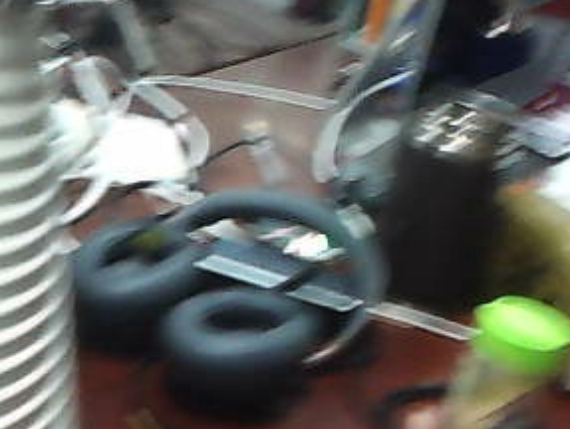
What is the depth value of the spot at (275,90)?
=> 1137 millimeters
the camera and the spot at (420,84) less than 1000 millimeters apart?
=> yes
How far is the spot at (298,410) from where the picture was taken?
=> 529 millimeters
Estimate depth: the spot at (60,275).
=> 326 millimeters
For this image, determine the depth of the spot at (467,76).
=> 799 millimeters
